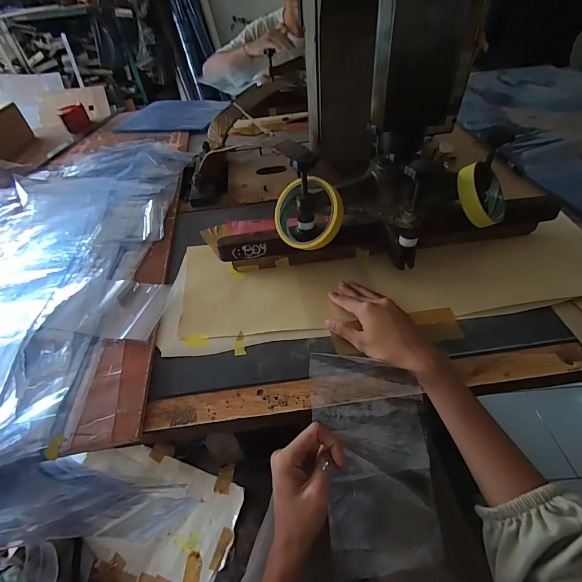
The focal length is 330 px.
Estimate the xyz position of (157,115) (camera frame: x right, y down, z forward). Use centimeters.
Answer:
(-43.3, -57.0, 107.7)

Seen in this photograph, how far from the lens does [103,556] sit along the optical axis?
37.54 inches

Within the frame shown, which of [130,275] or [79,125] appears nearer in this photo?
[130,275]

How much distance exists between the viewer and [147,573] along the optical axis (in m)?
0.935

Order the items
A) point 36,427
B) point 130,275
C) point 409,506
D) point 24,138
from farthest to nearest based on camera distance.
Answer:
point 24,138 → point 130,275 → point 36,427 → point 409,506

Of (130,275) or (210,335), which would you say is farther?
(130,275)

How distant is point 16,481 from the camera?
1.026 ft

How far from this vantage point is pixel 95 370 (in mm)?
384

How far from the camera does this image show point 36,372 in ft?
1.214

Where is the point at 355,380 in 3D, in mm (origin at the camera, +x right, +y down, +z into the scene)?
(70, 97, 359)

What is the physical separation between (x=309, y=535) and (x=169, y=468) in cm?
100.1

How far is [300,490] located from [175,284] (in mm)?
326

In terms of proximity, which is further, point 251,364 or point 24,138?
point 24,138

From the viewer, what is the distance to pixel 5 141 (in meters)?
0.921

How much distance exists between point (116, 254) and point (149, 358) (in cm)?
22.7

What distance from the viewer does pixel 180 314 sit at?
1.447 ft

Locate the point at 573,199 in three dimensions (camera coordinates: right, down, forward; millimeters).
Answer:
(477, -155, 560)

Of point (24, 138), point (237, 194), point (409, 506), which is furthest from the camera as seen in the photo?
point (24, 138)

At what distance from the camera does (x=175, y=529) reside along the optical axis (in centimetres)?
100.8

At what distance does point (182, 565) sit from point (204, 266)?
36.91 inches

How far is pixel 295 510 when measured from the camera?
27.8 centimetres

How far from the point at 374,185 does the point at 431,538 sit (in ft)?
1.210

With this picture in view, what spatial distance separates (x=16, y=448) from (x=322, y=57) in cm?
64.7
